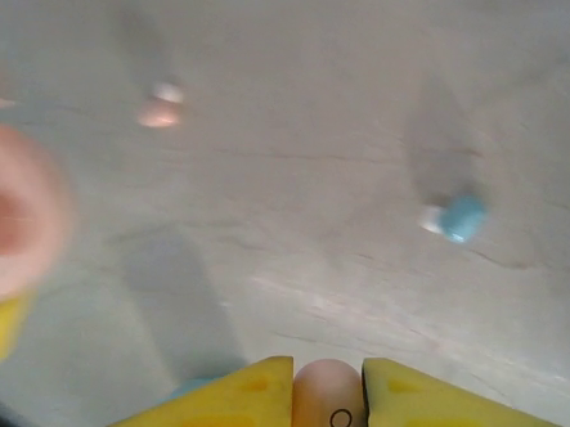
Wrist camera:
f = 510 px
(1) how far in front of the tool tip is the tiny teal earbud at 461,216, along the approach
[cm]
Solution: 12.5 cm
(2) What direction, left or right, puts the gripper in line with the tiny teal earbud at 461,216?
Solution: right
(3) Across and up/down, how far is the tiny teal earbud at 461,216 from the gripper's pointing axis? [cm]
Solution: right: 5.9 cm; down: 3.3 cm
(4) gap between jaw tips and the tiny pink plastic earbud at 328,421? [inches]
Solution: 0.4 in
